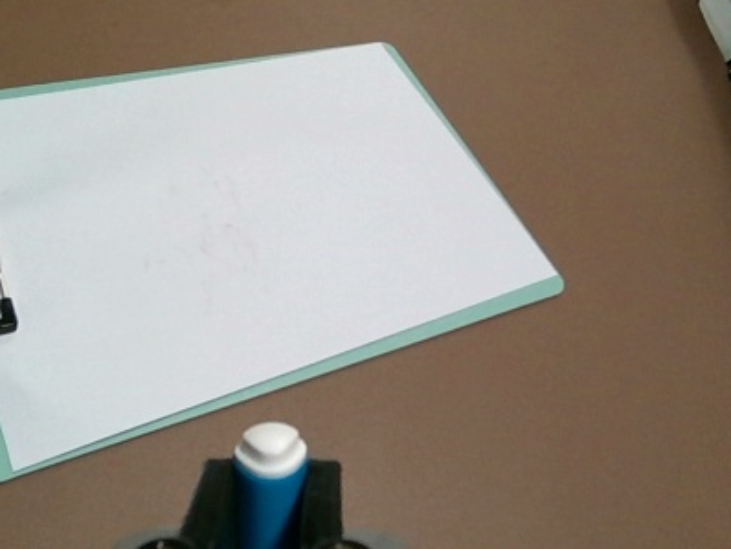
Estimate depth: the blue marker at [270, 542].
approx. 14.4 cm

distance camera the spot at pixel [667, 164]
approx. 50.3 cm

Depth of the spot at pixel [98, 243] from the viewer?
approx. 34.3 cm

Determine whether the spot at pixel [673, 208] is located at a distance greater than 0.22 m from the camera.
yep

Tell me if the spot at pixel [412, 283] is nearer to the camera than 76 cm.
yep

